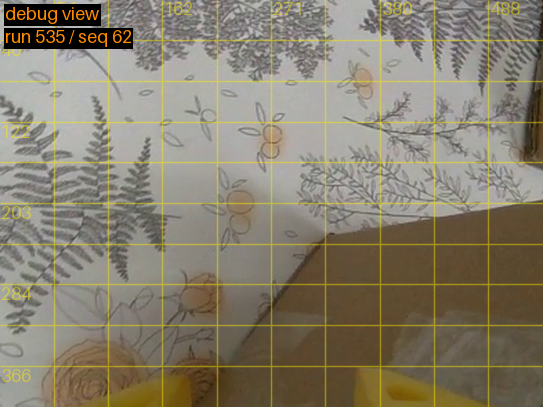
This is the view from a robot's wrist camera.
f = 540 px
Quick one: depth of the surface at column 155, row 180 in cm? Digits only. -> 23.3
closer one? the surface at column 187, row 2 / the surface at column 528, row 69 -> surface at column 187, row 2
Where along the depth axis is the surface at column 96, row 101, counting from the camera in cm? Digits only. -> 22.8
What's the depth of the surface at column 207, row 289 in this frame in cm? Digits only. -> 23.5
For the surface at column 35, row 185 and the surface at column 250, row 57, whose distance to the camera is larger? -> surface at column 250, row 57
